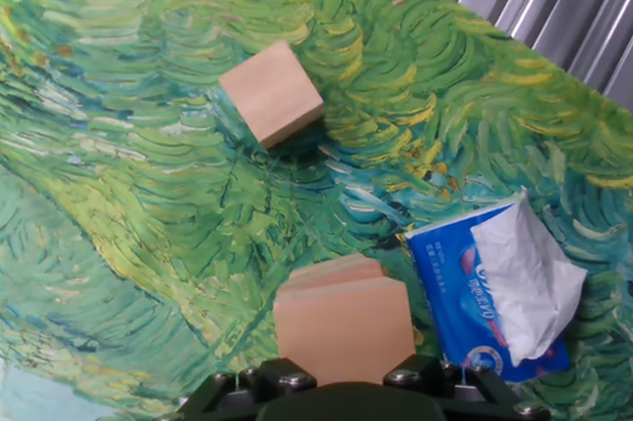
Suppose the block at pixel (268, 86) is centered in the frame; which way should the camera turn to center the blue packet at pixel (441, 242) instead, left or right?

right

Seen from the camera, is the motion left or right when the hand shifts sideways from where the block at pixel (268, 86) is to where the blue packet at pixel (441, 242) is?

right

